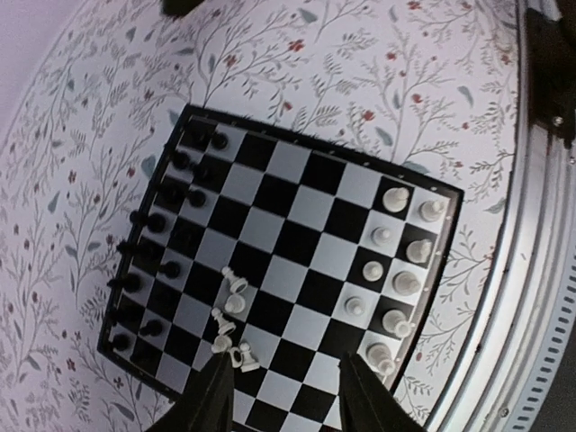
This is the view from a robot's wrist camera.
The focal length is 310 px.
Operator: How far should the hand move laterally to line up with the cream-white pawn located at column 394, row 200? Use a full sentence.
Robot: Centering the tool tip on the cream-white pawn located at column 394, row 200 calls for a sideways translation of 8.9 cm to the right.
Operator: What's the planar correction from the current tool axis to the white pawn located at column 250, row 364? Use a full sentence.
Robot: In the gripper's own frame, pointing the fingers straight at the white pawn located at column 250, row 364 calls for a shift of 2.8 cm to the left and 12.1 cm down.
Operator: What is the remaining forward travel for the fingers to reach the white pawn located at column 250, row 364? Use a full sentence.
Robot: The axial distance from the jaws to the white pawn located at column 250, row 364 is 8.8 cm.
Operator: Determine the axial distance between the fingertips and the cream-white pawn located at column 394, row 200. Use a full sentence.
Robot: In the gripper's forward direction, the gap from the tips to the cream-white pawn located at column 394, row 200 measures 15.9 cm.
